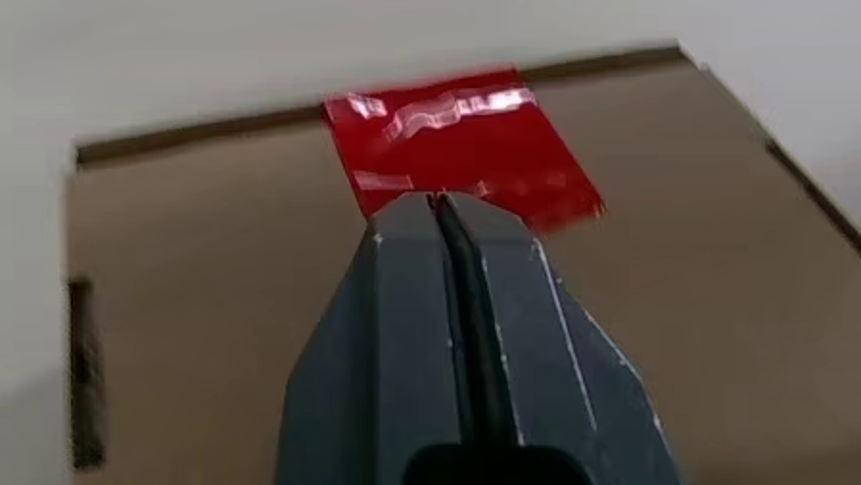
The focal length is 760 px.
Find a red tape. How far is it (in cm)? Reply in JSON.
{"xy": [457, 146], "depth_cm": 14.5}
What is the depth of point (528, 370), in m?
0.061
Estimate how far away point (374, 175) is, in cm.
13.9
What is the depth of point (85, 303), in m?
0.114
